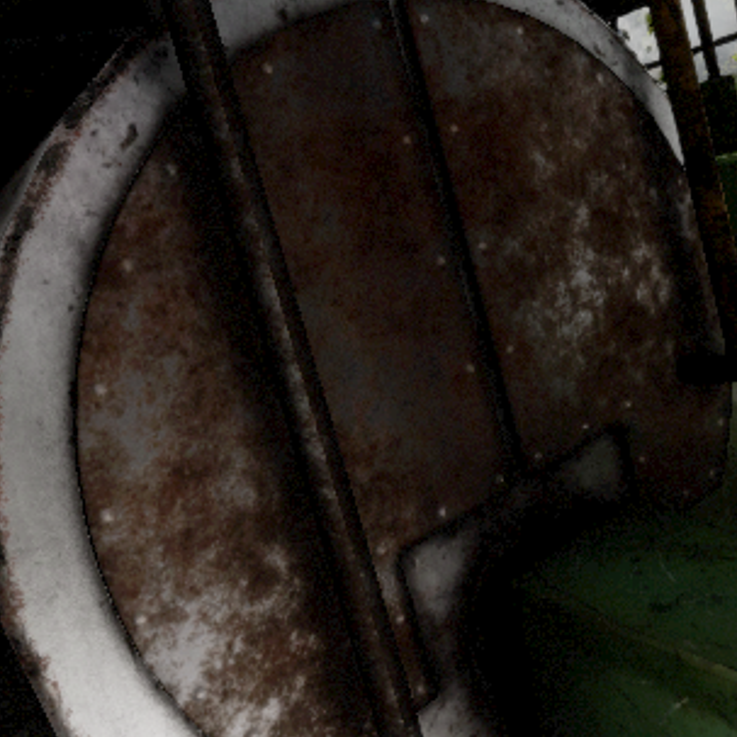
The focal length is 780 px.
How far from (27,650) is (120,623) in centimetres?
25

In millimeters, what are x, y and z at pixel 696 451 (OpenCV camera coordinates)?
(1580, 378, 3756)

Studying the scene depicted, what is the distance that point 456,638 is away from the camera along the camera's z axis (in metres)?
3.07

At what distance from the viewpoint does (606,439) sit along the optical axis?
348 cm

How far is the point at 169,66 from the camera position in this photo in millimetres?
2385

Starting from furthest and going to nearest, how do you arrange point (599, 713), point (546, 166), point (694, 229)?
1. point (694, 229)
2. point (546, 166)
3. point (599, 713)

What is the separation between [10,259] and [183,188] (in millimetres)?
535

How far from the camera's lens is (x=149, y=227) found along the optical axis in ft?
7.68

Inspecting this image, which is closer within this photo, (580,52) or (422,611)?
(422,611)

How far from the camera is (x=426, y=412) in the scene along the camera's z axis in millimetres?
2907

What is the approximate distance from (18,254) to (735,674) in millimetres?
2258

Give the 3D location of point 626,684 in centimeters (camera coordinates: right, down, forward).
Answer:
(80, 96, 250)

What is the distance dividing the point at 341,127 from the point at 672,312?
191cm

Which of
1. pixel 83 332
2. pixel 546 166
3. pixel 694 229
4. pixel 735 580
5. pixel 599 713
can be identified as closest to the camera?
pixel 83 332

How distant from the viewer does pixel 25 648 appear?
2.28 m

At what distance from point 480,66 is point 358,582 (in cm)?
200

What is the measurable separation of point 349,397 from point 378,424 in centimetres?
16

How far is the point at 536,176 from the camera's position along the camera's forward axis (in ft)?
10.4

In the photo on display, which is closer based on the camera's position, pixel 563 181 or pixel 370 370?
pixel 370 370

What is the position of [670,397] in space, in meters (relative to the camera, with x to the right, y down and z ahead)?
(1.42, 0.12, 3.64)

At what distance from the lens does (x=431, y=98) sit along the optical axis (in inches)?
113

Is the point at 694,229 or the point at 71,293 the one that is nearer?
the point at 71,293

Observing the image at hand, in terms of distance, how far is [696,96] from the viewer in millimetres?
3101
